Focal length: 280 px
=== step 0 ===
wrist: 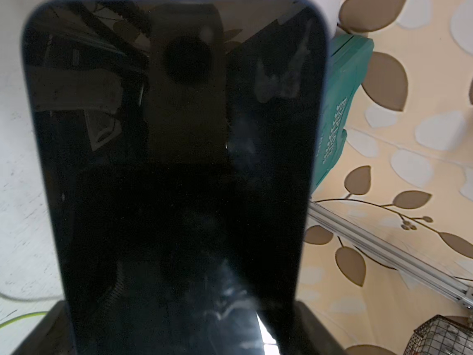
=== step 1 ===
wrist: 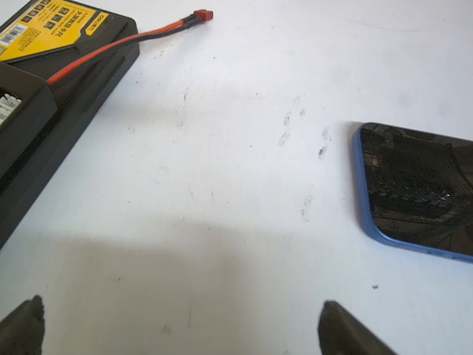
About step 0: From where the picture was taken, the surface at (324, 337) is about 8 cm away.
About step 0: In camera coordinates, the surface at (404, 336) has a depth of 73 cm.
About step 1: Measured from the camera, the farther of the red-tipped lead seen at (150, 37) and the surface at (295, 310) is the red-tipped lead seen at (150, 37).
